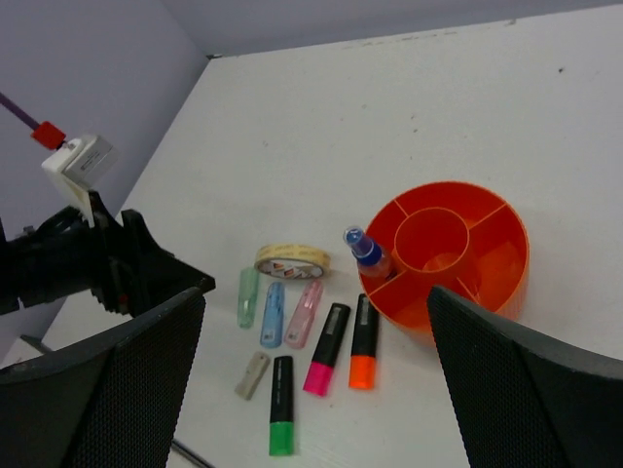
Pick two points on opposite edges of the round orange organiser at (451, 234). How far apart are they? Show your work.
Actual span ≈ 14.8 cm
Opposite edges: (360, 279), (526, 238)
Apparent span = √((526 - 360)² + (279 - 238)²) = 171 px
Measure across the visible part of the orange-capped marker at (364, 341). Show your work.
Actual span ≈ 2.7 cm
Opposite edges: (352, 340), (377, 342)
Apparent span = √((377 - 352)² + (342 - 340)²) = 25 px
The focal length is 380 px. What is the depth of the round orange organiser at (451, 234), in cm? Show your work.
Depth = focal length · actual span / apparent span = 380 · 14.8 / 171 = 32.9 cm
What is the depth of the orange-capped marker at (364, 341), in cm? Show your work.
Depth = focal length · actual span / apparent span = 380 · 2.7 / 25 = 41.0 cm
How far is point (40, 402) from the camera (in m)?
0.062
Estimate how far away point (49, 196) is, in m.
0.716
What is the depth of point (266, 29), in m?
0.797
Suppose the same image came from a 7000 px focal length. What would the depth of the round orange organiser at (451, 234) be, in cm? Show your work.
Depth = focal length · actual span / apparent span = 7000 · 14.8 / 171 = 605.8 cm
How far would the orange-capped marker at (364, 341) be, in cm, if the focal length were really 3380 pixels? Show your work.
Depth = focal length · actual span / apparent span = 3380 · 2.7 / 25 = 365.0 cm
